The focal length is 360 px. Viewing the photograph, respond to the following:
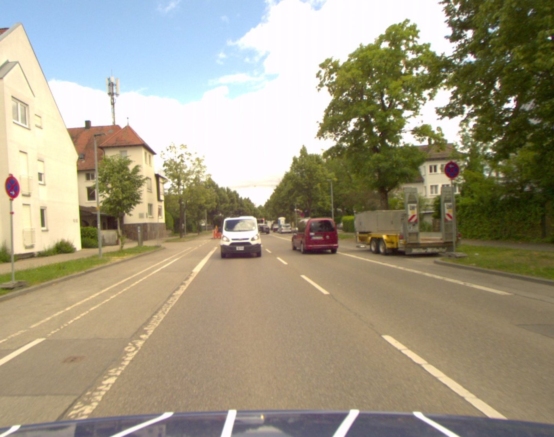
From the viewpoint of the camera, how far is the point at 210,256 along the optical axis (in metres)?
19.3

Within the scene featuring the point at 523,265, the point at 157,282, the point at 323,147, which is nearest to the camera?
the point at 157,282

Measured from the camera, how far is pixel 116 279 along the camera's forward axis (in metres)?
11.3

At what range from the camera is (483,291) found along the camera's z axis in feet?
28.3

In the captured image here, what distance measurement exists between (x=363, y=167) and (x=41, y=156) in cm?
2112

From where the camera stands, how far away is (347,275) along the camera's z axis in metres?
11.2

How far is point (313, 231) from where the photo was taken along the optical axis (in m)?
17.1

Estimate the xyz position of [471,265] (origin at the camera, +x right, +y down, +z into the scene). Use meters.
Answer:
(6.01, 1.51, 12.23)

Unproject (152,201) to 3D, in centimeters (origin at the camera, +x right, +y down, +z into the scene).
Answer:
(-1509, -209, 4159)

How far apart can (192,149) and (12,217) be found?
28.7 meters

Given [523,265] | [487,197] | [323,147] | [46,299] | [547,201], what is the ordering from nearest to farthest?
1. [46,299]
2. [523,265]
3. [547,201]
4. [487,197]
5. [323,147]

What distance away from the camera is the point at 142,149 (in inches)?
1542

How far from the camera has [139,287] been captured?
9828 millimetres

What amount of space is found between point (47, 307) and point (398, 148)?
75.6ft

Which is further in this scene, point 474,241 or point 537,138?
point 474,241

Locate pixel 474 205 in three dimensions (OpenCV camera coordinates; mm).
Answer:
(10989, -678, 22156)

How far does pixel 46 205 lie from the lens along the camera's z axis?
64.4ft

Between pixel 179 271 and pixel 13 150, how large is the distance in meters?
11.0

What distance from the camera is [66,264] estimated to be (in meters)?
14.1

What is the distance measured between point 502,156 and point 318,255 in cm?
847

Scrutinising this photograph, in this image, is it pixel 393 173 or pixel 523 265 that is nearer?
pixel 523 265

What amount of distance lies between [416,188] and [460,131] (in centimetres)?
2903

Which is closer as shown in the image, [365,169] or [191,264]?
[191,264]
